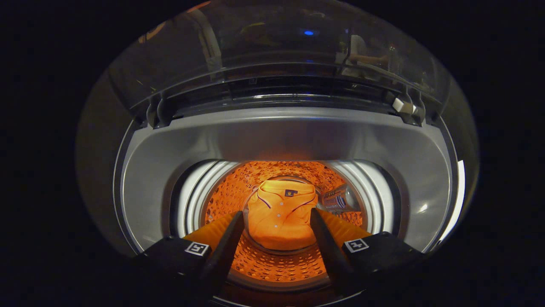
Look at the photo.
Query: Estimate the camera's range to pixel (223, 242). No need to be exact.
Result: 8 centimetres.
